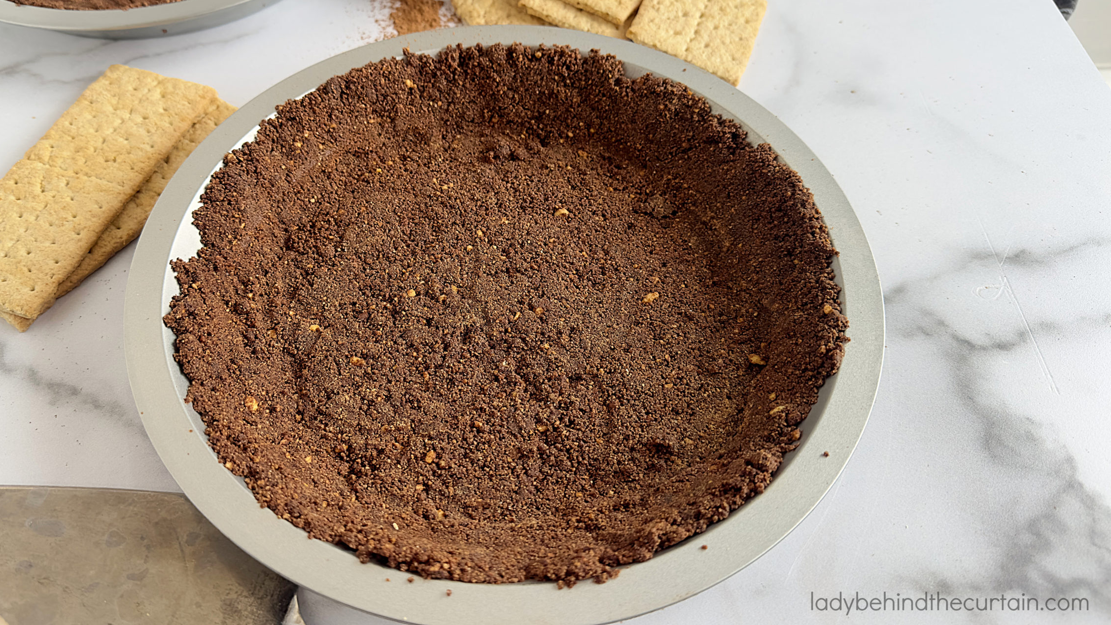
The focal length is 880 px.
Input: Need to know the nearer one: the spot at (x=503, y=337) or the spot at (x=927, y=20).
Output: spot at (x=503, y=337)
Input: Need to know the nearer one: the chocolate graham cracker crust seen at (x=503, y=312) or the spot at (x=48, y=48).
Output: chocolate graham cracker crust seen at (x=503, y=312)
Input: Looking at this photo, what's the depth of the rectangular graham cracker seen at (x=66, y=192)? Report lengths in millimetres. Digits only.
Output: 319
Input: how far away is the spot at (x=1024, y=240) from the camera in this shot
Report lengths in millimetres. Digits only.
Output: 318
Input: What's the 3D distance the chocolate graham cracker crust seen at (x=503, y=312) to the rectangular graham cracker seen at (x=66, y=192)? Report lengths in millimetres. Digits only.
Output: 165
